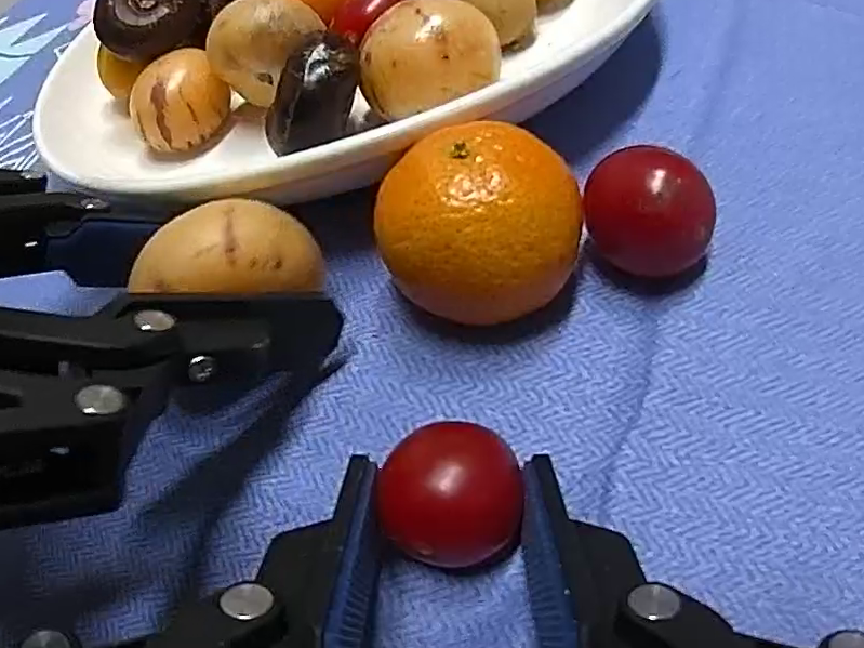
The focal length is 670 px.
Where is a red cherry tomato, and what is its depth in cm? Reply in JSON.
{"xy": [449, 494], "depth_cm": 11.0}
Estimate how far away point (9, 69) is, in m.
0.370
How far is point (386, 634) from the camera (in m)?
0.116
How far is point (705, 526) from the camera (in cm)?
11.8
